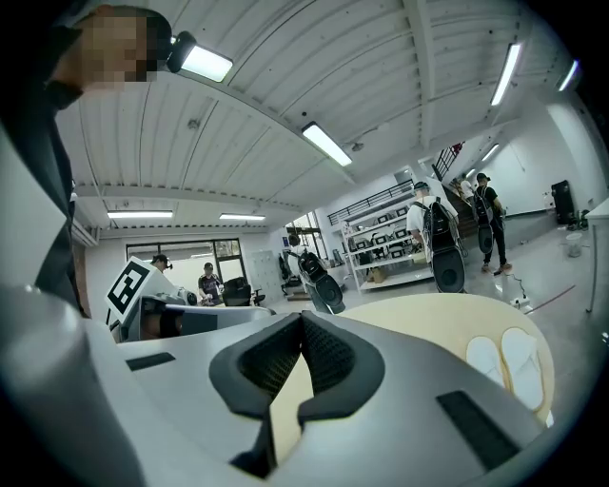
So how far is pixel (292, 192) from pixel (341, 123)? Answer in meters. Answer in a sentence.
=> The segment joining pixel (292, 192) and pixel (341, 123) has a length of 2.127 m.
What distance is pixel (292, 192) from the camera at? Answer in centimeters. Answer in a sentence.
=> The z-distance from the camera to pixel (292, 192) is 368.2 cm.
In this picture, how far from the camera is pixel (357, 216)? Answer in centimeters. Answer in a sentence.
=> The camera sees pixel (357, 216) at a depth of 338.1 cm.
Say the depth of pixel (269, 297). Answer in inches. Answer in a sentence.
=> Along the camera's viewing axis, pixel (269, 297) is 185.9 in out.
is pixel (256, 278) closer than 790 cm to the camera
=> Yes.
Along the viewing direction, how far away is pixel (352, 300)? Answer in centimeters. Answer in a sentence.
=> In camera coordinates, pixel (352, 300) has a depth of 305.4 cm.
